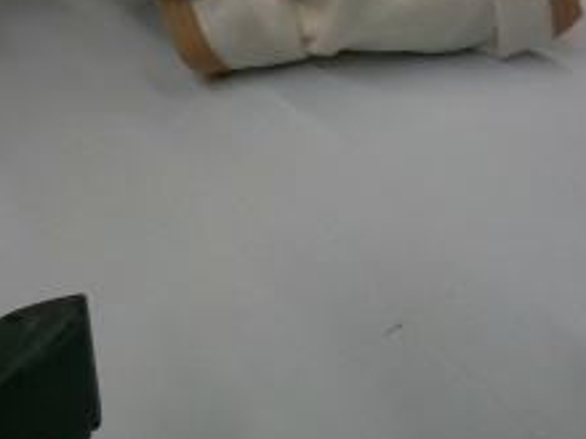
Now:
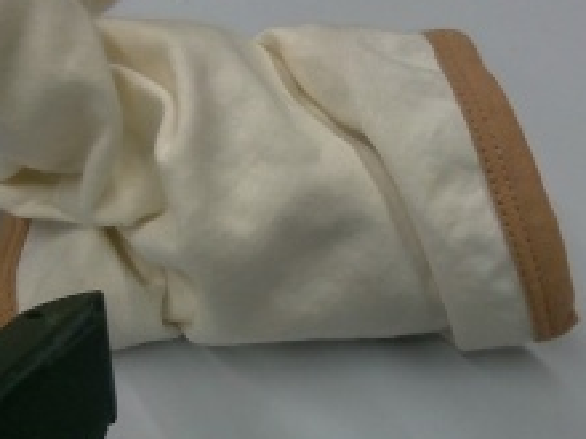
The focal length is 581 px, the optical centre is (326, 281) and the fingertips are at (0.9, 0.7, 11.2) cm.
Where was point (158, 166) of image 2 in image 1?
out of view
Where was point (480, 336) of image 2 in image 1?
[515, 37]
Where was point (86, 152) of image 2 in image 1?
out of view
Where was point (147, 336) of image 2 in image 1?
[287, 55]
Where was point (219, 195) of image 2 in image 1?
out of view
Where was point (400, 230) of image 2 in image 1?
out of view
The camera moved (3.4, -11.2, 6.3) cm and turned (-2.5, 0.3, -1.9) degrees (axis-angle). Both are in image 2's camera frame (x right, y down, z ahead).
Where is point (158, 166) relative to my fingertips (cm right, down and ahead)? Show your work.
In image 1: out of view, so can't triangulate
Depth ≈ 12.7 cm
Right of the camera = (x − centre x) × depth ÷ focal length = (158 − 326) × 12.7 ÷ 581 = -3.7 cm
Down from the camera = (y − centre y) × depth ÷ focal length = (166 − 281) × 12.7 ÷ 581 = -2.5 cm
Offset = (right, down, depth) − fingertips = (-3.7, -2.5, 12.7) − (0.9, 0.7, 11.2) = (-4.6, -3.2, 1.5) cm
Between the fingers? no
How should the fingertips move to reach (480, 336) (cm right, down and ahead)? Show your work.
In image 1: (515, 37)
Lens distortion: small
Corrected for the turn = (515, 37) rotated by (2.5, -0.3, 1.9) degrees = (524, 14)
Disparity in y = 14 − 336 = -322 px
Pixels from centre = 14 − 281 = -267 px
Depth = (focal length × move down − pixels from centre × move ahead) ÷ disparity = (581 × (-11.2) − (-267) × 6.3) ÷ (-322) = (-6507.2 − (-1682.1)) ÷ (-322) = -4825.1 ÷ (-322) = 15.0 cm
Right of the camera = (x − centre x) × depth ÷ focal length = (480 − 326) × 15.0 ÷ 581 = 4.0 cm
Down from the camera = (y − centre y) × depth ÷ focal length = (336 − 281) × 15.0 ÷ 581 = 1.4 cm
Offset = (right, down, depth) − fingertips = (4.0, 1.4, 15.0) − (0.9, 0.7, 11.2) = (3.1, 0.7, 3.8) cm
Between the fingers? no
